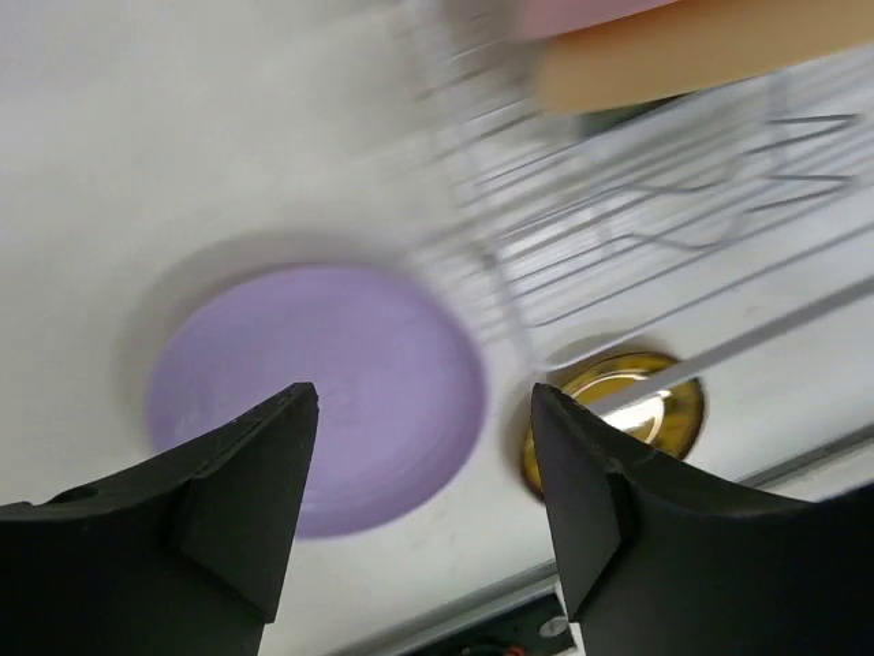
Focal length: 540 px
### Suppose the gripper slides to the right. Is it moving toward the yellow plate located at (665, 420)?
yes

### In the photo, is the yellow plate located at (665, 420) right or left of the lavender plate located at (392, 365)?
right

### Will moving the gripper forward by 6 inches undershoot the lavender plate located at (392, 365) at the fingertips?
no

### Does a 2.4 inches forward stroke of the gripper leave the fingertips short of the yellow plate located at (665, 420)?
yes

